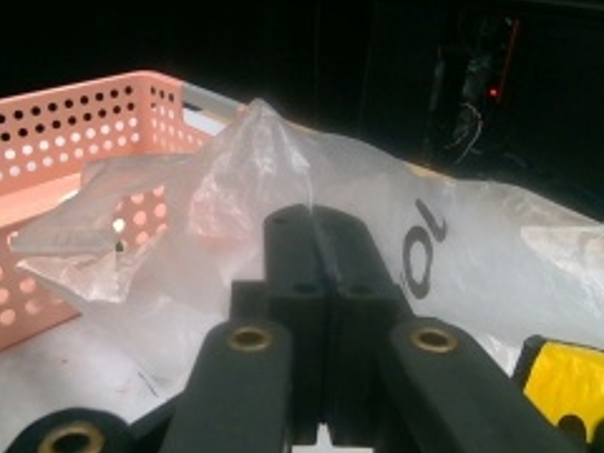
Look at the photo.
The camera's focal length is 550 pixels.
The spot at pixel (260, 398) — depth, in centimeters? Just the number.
6.1
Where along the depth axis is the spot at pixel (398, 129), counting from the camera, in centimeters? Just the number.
176.2
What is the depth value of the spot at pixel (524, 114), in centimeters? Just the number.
188.3
